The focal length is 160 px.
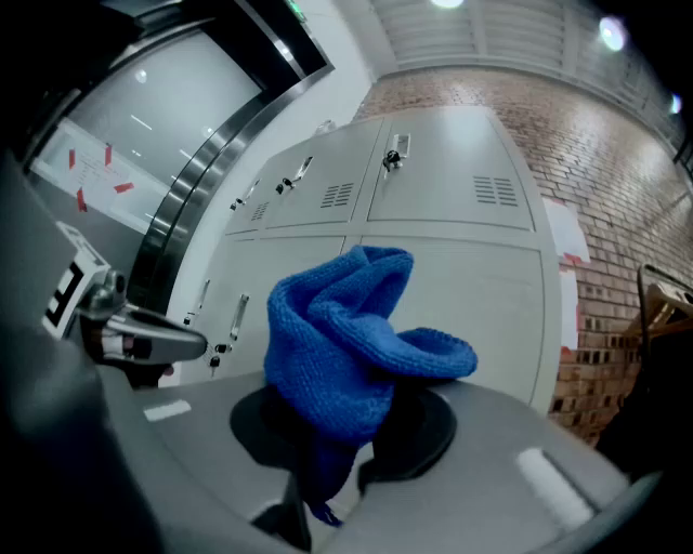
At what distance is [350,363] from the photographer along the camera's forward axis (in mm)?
60

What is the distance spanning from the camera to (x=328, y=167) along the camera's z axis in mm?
386

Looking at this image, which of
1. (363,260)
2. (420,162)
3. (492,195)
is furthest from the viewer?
(420,162)

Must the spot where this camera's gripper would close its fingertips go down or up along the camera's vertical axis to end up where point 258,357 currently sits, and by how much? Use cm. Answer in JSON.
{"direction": "down", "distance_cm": 10.0}

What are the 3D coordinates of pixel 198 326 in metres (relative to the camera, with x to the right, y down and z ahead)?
(-0.498, 0.167, 0.422)

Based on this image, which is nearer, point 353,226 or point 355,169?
point 353,226

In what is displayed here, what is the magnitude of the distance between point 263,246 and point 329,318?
1.265 ft

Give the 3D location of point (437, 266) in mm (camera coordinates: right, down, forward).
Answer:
(115, -12, 195)

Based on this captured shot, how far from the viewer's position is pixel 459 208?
20.6 centimetres

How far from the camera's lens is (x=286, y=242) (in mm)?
340

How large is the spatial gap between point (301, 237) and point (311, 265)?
0.08 m

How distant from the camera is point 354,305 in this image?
0.07m

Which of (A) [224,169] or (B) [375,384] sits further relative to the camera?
(A) [224,169]

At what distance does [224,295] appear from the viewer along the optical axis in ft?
1.29

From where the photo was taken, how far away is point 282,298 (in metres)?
0.07

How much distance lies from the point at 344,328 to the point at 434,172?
318mm

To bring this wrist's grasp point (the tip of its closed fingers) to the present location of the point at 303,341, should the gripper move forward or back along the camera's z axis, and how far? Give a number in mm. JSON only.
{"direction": "back", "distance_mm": 48}

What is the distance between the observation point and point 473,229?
0.19 meters

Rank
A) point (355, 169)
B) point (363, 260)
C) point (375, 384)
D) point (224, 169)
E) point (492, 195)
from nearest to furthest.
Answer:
point (375, 384)
point (363, 260)
point (492, 195)
point (355, 169)
point (224, 169)

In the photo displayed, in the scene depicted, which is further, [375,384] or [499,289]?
[499,289]

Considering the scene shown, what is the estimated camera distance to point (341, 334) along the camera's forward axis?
61mm

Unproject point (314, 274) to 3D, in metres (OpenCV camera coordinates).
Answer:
(-0.016, -0.001, 0.077)

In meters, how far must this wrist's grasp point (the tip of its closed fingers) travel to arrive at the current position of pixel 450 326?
0.14

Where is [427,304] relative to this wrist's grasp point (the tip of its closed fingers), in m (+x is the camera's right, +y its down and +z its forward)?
(0.103, -0.019, 0.079)

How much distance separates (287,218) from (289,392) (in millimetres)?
391

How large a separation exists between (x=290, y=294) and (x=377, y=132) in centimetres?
51.6

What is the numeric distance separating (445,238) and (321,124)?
795 mm
